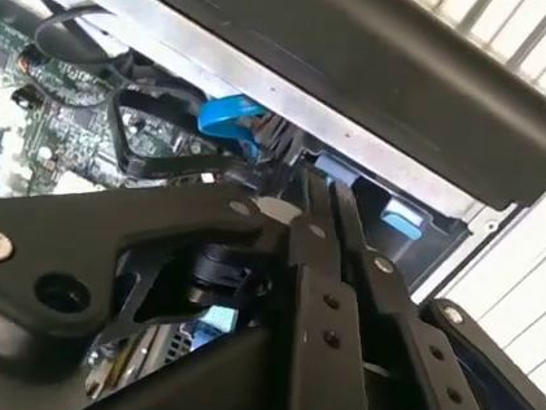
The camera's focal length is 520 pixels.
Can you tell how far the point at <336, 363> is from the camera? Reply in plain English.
7.9 cm from the camera.
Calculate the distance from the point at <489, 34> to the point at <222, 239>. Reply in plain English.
Roughly 26.3 cm.
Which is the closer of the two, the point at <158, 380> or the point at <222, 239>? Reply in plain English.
I'd say the point at <158, 380>.
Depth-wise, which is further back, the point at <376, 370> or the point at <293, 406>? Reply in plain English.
The point at <376, 370>.
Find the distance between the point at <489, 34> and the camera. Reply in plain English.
29.9 cm from the camera.
